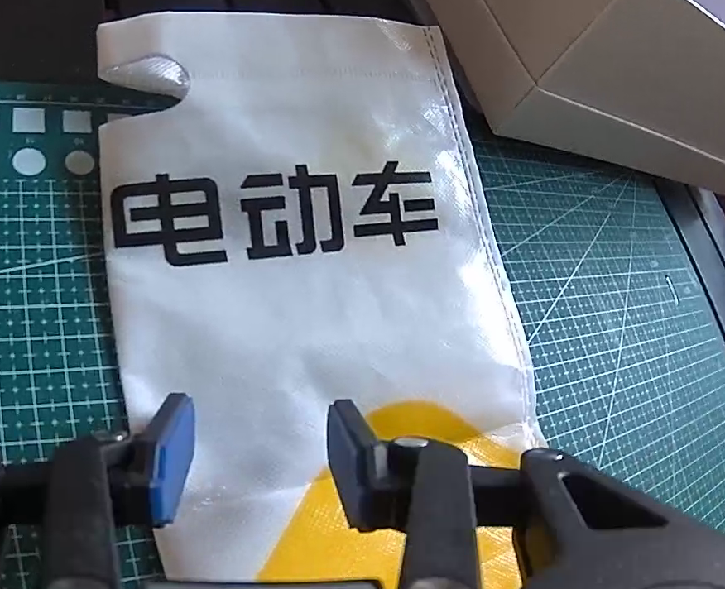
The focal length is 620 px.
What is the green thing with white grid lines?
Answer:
A cutting mat
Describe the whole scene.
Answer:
A shiny bag with dark printed characters and a yellow shape lies on a gridded surface. A pale box sits at the upper right, and the dark jaws of a gripper reach in from the bottom.
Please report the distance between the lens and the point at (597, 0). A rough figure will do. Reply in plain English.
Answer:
Maybe 23 cm.
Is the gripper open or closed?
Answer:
Open
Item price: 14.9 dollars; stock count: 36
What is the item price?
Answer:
The item price is 14.9 dollars.
